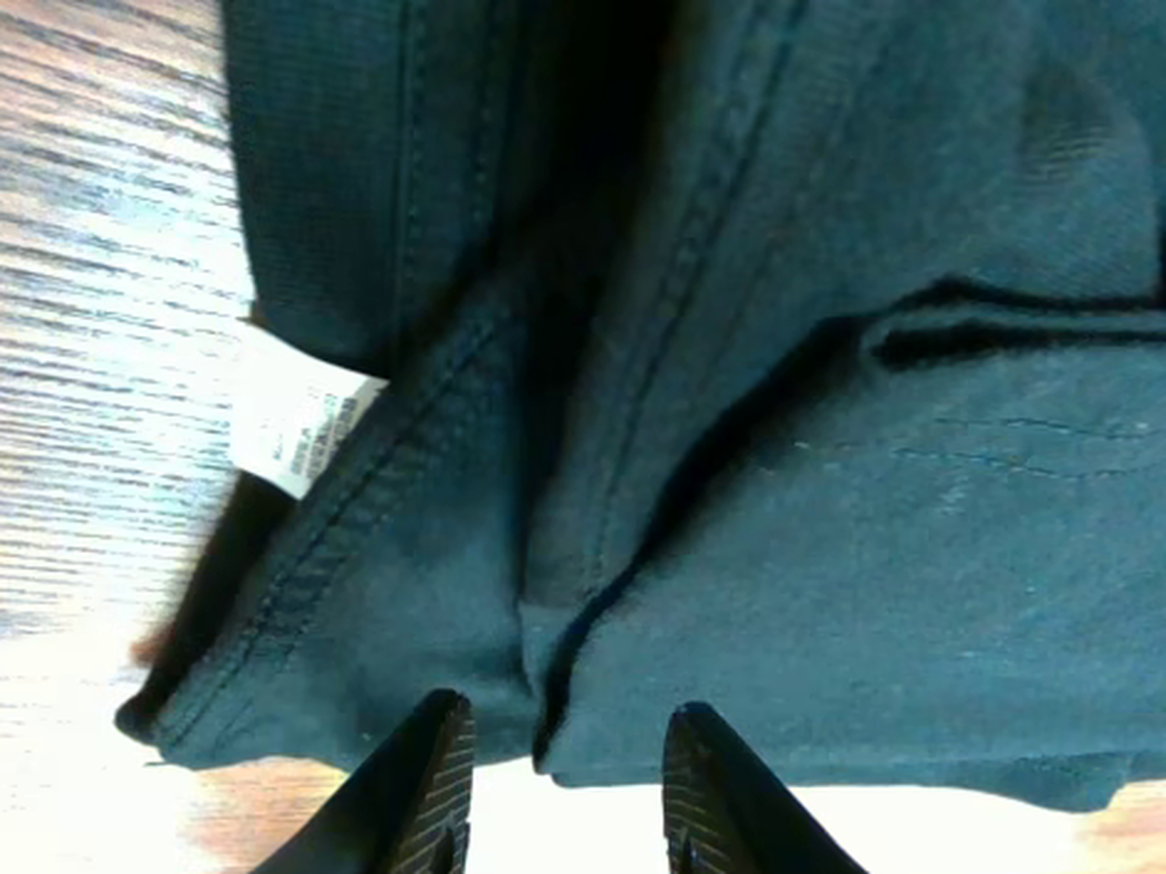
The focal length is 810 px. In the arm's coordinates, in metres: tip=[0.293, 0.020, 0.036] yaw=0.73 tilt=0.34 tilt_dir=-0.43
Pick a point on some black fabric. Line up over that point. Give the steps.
Black fabric: at (845, 295)
Going straight down, the gripper lands at: (536, 516)
Offset right in the picture: about 0.040 m
Offset up in the picture: about 0.035 m
Picture right, in the arm's axes = (cos(yaw), sin(yaw)) = (cos(0.73), sin(0.73)) = (0.745, 0.667)
Picture up, in the arm's axes = (-sin(yaw), cos(yaw)) = (-0.667, 0.745)
Move = offset right * picture right + offset up * picture up = 0.040 * (0.745, 0.667) + 0.035 * (-0.667, 0.745) = (0.006, 0.053) m
Goal = tip + move = (0.293, 0.020) + (0.006, 0.053) = (0.299, 0.073) m
Distance to move = sqrt(0.006^2 + 0.053^2) = 0.053 m
Lined up to begin with (within 0.02 m)? 0.053 >= 0.02, so no
